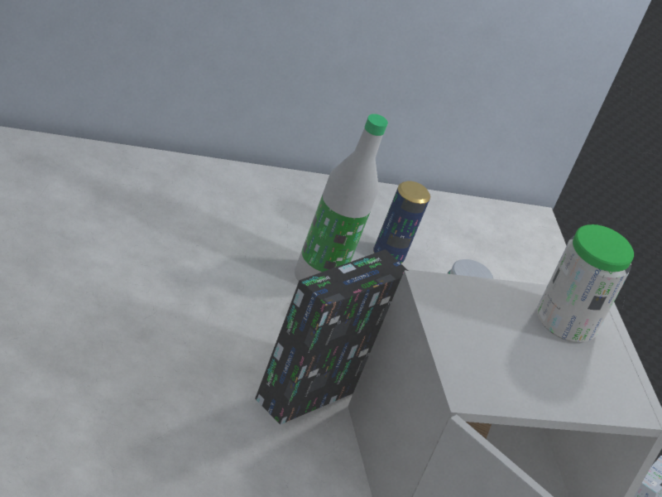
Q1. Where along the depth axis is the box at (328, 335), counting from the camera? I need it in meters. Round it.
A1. 2.4 metres

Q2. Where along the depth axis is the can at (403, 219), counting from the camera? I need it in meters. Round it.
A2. 2.8 metres

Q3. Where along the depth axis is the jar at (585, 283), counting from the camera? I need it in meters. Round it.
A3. 2.3 metres

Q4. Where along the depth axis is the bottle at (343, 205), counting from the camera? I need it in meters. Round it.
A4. 2.6 metres

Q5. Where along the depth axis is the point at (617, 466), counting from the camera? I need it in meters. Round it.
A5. 2.4 metres

